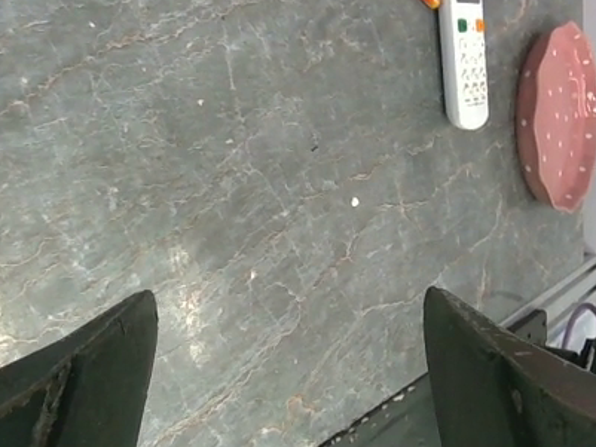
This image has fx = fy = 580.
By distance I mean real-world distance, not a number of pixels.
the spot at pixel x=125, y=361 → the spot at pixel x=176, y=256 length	6.5 in
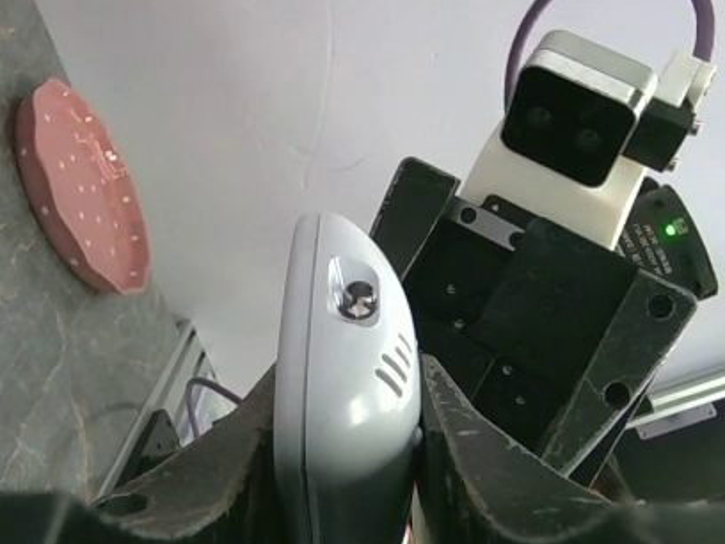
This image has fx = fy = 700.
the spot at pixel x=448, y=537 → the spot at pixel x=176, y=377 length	26.8 in
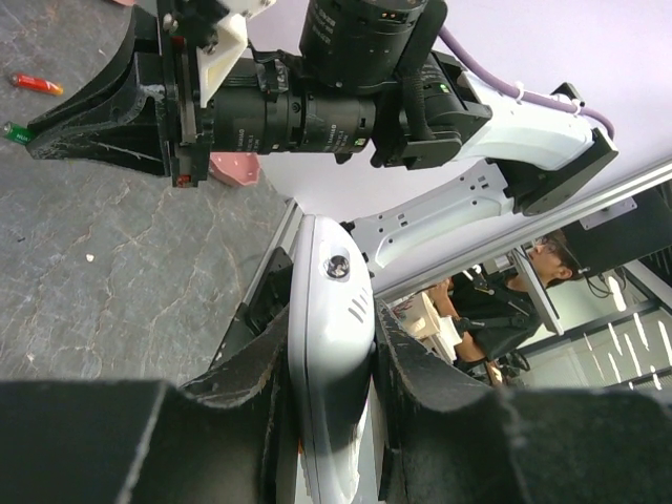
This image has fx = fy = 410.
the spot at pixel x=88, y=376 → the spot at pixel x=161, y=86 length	8.5 in
